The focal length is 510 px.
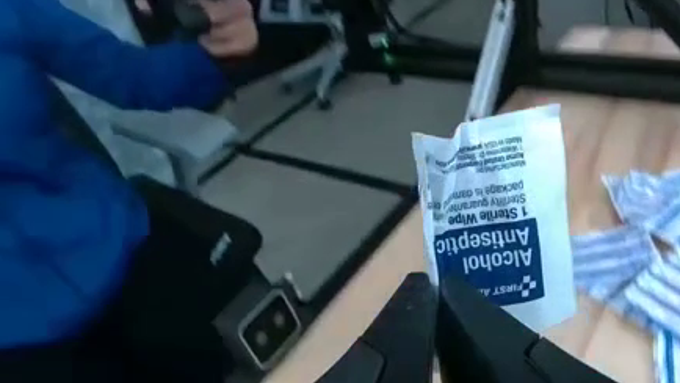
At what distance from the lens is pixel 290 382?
35.6cm

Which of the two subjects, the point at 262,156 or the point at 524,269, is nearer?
the point at 524,269

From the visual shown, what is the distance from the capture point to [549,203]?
10.9 centimetres

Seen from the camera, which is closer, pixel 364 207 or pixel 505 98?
pixel 505 98

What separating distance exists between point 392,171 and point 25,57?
149.9 cm

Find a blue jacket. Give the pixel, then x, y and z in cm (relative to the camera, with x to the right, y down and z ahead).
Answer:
(7, 138), at (-41.1, -6.4, 68.0)

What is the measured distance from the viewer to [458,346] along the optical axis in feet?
0.262

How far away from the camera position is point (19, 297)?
0.709 metres

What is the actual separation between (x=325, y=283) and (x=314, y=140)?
2.037m

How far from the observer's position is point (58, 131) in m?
0.754

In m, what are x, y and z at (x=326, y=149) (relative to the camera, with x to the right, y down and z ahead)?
(-0.053, -0.186, 2.338)

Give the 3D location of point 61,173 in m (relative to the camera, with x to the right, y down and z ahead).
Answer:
(-0.379, -0.024, 0.744)

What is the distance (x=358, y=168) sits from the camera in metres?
2.150

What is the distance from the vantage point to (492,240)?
0.356 feet

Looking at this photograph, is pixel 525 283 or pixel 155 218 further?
pixel 155 218

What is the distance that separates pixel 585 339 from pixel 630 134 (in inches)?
10.08

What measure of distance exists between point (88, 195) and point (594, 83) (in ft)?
2.269

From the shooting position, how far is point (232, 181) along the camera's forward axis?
7.646 feet
